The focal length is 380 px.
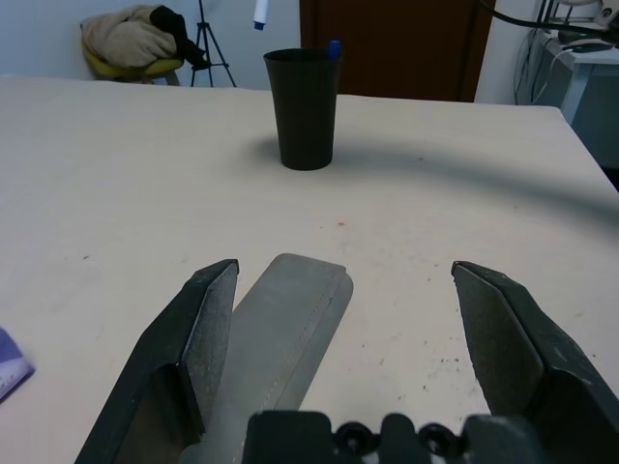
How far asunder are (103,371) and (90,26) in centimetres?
161.0

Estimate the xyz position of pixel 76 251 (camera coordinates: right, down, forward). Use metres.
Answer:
(-0.191, 0.015, 0.304)

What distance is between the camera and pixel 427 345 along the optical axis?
21.9cm

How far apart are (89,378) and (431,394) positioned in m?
0.184

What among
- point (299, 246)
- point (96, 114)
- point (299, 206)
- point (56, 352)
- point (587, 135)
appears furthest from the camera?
point (587, 135)

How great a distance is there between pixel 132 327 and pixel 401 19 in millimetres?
1973

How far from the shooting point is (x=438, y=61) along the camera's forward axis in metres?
1.858

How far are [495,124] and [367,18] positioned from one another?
1577 millimetres

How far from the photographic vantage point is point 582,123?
1.555 metres

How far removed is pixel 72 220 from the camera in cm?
34.3

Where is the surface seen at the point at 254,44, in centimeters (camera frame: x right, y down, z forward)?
(-31.9, -105.0, 209.0)

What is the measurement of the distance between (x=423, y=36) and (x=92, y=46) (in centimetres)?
144.1

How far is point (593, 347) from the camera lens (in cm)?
21.3

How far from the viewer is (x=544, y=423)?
77mm

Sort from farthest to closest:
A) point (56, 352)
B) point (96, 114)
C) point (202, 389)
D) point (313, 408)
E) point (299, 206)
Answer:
point (96, 114) → point (299, 206) → point (56, 352) → point (313, 408) → point (202, 389)

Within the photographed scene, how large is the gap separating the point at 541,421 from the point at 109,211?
37.2cm

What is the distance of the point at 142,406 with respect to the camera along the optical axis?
0.066m

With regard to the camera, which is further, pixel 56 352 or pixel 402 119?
pixel 402 119

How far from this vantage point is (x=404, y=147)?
464 millimetres

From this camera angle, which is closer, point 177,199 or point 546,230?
point 546,230

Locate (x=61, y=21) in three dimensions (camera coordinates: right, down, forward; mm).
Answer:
(-950, -804, 1413)

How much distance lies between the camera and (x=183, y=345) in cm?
7.7
